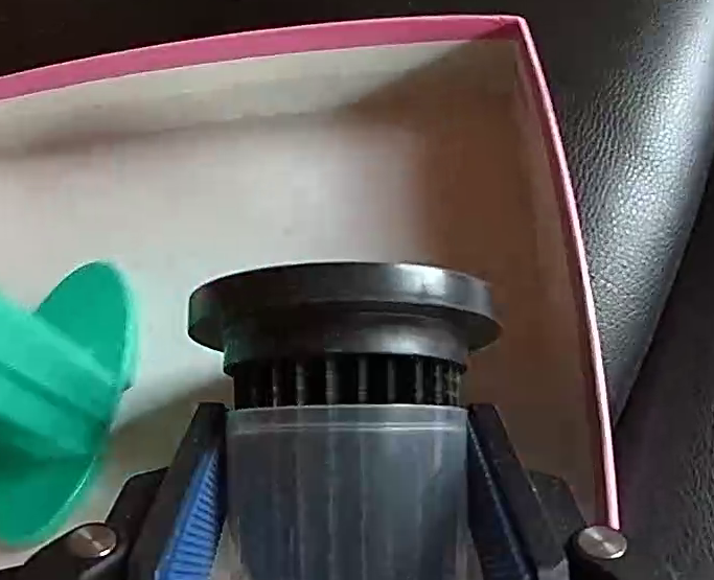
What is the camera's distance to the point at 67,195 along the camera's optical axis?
0.182 meters

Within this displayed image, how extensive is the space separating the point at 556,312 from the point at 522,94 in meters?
0.055

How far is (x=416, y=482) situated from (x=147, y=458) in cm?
7.8

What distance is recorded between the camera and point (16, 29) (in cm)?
23.4

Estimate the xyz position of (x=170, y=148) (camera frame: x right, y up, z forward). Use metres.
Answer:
(-0.055, 0.042, 0.182)

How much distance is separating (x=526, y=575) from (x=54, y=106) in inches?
6.96

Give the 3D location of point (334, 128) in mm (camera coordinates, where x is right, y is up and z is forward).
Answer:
(-6, 45, 176)

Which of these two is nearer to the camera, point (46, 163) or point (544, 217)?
point (544, 217)

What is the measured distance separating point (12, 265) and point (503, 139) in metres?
0.147

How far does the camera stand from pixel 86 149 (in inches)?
7.37

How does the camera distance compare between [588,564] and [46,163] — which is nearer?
[588,564]

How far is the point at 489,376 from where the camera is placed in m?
0.141

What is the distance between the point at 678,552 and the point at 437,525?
0.071m

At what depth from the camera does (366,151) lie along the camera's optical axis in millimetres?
172

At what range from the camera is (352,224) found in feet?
0.537

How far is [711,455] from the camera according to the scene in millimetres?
133

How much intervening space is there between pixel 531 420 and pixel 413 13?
14.4 cm

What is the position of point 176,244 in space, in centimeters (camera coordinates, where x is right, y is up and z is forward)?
(-4.9, 1.2, 16.8)

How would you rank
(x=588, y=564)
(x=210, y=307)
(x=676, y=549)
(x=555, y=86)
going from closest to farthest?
(x=588, y=564) → (x=210, y=307) → (x=676, y=549) → (x=555, y=86)

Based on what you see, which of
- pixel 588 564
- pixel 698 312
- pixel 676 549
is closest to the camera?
pixel 588 564

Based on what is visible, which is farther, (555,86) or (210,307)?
(555,86)

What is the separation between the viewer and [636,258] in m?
0.159

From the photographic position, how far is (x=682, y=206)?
0.546ft
